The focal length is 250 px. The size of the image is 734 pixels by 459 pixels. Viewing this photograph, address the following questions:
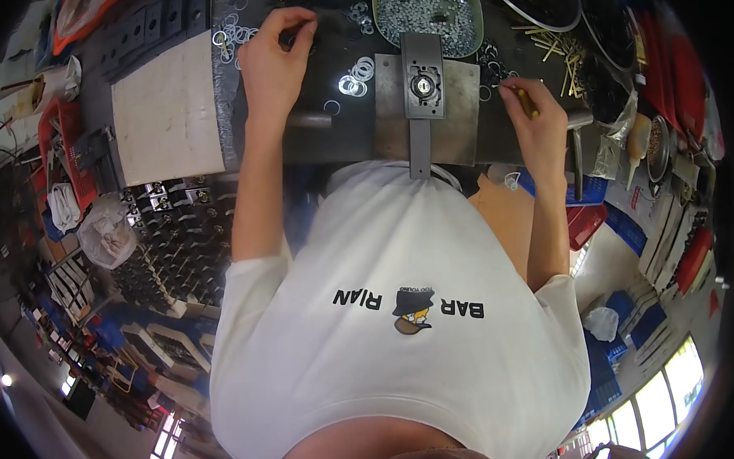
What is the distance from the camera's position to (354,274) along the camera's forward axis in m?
0.278

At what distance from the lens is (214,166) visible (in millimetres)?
365

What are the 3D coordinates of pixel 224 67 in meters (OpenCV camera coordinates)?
(-0.218, -0.253, 0.287)

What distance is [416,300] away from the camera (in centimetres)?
24.8

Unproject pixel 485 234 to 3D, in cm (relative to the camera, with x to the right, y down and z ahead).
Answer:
(17.3, 0.8, 34.0)

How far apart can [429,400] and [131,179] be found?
2.214 ft

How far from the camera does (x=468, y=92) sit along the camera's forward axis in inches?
11.38

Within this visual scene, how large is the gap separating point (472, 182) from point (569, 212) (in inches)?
36.96

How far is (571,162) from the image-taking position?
0.335 m

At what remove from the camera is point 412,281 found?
10.57 inches

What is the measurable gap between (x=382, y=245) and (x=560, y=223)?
263 millimetres

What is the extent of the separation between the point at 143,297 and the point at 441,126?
67.50 inches

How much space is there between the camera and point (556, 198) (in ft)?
0.865

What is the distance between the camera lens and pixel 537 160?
0.796 feet

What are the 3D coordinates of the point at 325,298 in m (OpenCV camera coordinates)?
(-0.043, 0.073, 0.258)

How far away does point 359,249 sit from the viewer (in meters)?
0.303
